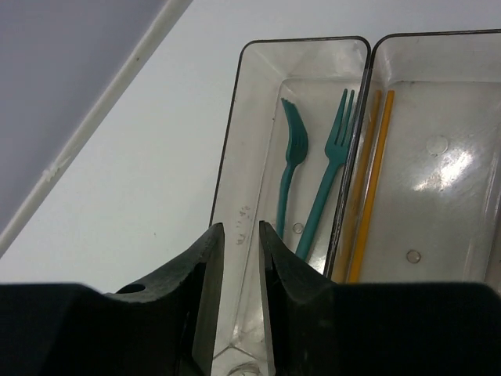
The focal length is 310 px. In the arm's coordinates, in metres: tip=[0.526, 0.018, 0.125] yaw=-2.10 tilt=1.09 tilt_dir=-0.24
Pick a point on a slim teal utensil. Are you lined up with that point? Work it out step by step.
Slim teal utensil: at (340, 137)
Where the gripper would land if lowered vertically: (303, 230)
Gap right in the picture ≈ 0.031 m
Gap up in the picture ≈ 0.063 m
Picture right, in the arm's axes = (cos(yaw), sin(yaw)) = (cos(-2.10), sin(-2.10)) = (-0.505, -0.863)
Picture up, in the arm's axes = (-sin(yaw), cos(yaw)) = (0.863, -0.505)
Move = gap right × picture right + gap up × picture up = 0.031 × (-0.505, -0.863) + 0.063 × (0.863, -0.505) = (0.039, -0.059) m
New position = tip + move = (0.526, 0.018) + (0.039, -0.059) = (0.565, -0.041) m
Length of the move = √(0.039² + (-0.059)²) = 0.071 m
Lined up (within 0.02 m)? 0.071 ≥ 0.02, so no
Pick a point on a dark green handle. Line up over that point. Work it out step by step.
Dark green handle: at (322, 195)
Where the gripper would land if lowered vertically: (303, 230)
Gap right in the picture ≈ 0.016 m
Gap up in the picture ≈ 0.023 m
Picture right, in the arm's axes = (cos(yaw), sin(yaw)) = (cos(-2.10), sin(-2.10)) = (-0.505, -0.863)
Picture up, in the arm's axes = (-sin(yaw), cos(yaw)) = (0.863, -0.505)
Move = gap right × picture right + gap up × picture up = 0.016 × (-0.505, -0.863) + 0.023 × (0.863, -0.505) = (0.012, -0.025) m
New position = tip + move = (0.526, 0.018) + (0.012, -0.025) = (0.538, -0.007) m
Length of the move = √(0.012² + (-0.025)²) = 0.028 m
Lined up to begin with (within 0.02 m)? 0.028 ≥ 0.02, so no
